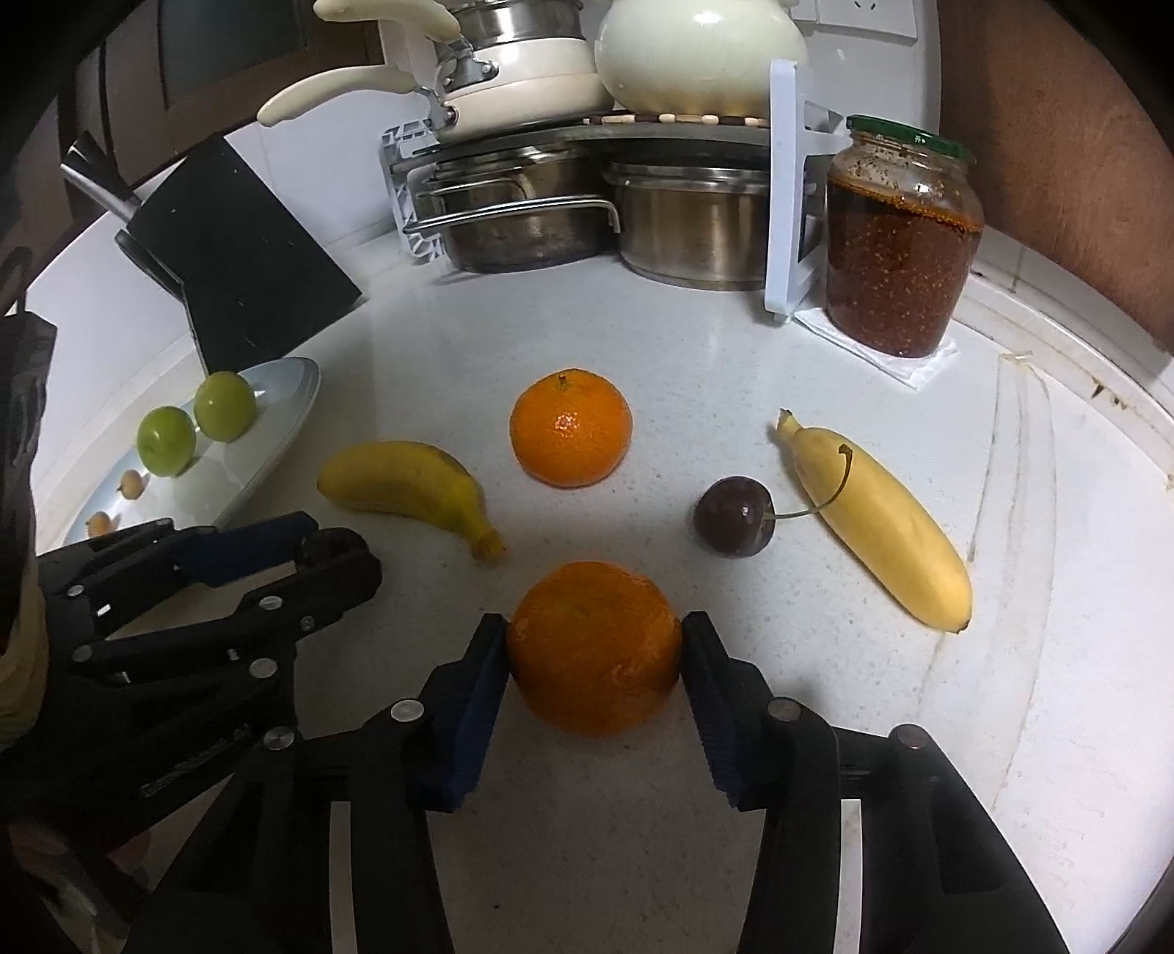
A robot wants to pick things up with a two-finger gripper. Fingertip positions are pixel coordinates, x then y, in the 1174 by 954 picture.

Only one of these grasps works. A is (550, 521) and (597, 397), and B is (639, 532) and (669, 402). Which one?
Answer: A

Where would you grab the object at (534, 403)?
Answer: [[489, 467], [660, 437]]

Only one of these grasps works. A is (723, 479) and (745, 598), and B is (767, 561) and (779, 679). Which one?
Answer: A

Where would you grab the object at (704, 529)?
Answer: [[713, 469], [743, 616]]

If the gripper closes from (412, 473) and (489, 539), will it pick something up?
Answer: No

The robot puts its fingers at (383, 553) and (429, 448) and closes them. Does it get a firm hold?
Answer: Yes

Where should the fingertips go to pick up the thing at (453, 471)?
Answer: [[373, 563], [451, 440]]

